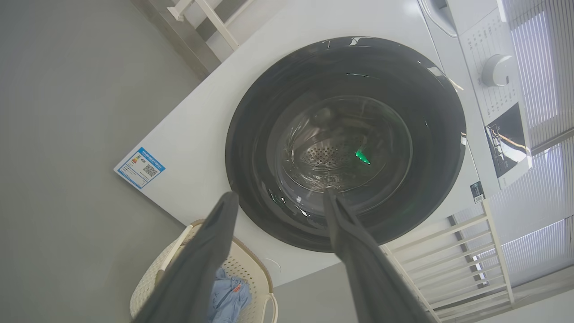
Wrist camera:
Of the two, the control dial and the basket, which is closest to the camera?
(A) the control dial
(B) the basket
(A) the control dial
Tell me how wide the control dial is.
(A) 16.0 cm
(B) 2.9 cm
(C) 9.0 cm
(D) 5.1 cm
(D) 5.1 cm
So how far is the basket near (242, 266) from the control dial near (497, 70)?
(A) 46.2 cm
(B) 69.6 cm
(B) 69.6 cm
